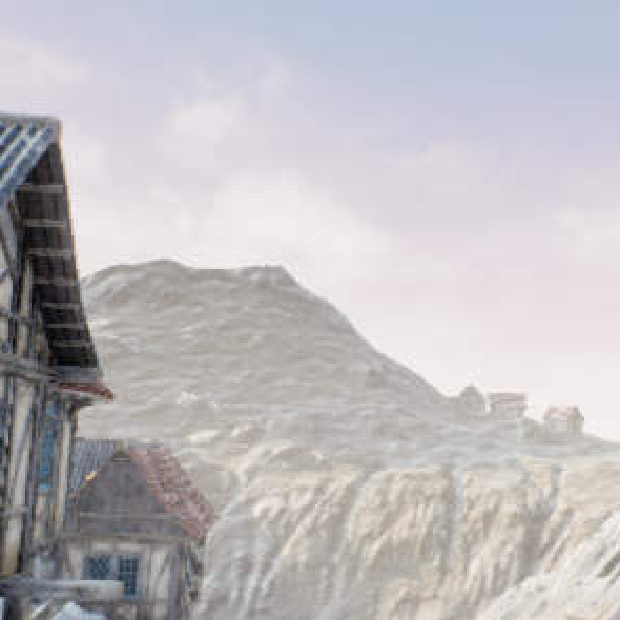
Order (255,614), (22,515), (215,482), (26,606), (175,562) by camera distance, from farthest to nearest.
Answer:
(215,482), (255,614), (175,562), (22,515), (26,606)

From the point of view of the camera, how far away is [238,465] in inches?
2700

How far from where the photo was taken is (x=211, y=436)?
75.8m

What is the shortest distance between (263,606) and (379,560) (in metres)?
9.96

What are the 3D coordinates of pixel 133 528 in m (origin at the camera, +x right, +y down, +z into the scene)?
(-5.50, 7.11, 21.70)

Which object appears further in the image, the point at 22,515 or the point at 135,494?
the point at 135,494

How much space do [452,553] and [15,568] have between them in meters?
46.4

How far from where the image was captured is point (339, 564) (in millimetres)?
50230

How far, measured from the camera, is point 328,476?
66.5 m

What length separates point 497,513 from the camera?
54.5 m

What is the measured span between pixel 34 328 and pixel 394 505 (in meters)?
51.6

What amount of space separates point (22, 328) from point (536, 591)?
4144 centimetres

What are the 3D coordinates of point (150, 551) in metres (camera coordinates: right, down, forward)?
(-5.01, 7.89, 21.68)

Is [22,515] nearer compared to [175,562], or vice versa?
[22,515]

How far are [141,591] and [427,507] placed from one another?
1553 inches

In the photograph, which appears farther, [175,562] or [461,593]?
[461,593]

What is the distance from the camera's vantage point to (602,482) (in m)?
59.7

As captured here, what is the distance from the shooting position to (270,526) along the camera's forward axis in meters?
54.9

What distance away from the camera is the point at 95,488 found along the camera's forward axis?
21.9m

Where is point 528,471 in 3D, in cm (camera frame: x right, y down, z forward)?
(2305, 1718, 6660)

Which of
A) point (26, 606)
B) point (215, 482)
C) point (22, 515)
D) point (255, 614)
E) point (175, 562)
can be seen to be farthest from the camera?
point (215, 482)

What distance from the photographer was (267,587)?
46815 millimetres

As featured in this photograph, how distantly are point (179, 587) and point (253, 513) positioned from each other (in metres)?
36.6
